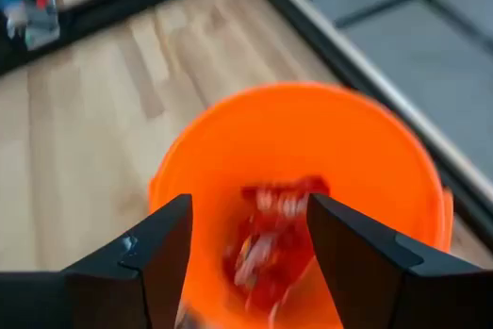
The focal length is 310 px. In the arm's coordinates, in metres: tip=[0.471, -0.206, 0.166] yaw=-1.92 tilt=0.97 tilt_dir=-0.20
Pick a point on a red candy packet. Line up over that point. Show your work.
Red candy packet: pixel (269, 256)
Going straight down, the gripper lands at: (283, 291)
Error right in the image ≈ -0.009 m
Error up in the image ≈ 0.023 m
Image right, in the arm's axes = (cos(yaw), sin(yaw)) = (cos(-1.92), sin(-1.92)) = (-0.342, -0.940)
Image up, in the arm's axes = (-sin(yaw), cos(yaw)) = (0.940, -0.342)
Move = error right × image right + error up × image up = -0.009 × (-0.342, -0.940) + 0.023 × (0.940, -0.342) = (0.025, 0.001) m
New position = tip + move = (0.471, -0.206) + (0.025, 0.001) = (0.496, -0.205) m
Length of the move = √(0.025² + 0.001²) = 0.025 m
Already lined up (within 0.02 m)? 0.025 ≥ 0.02, so no
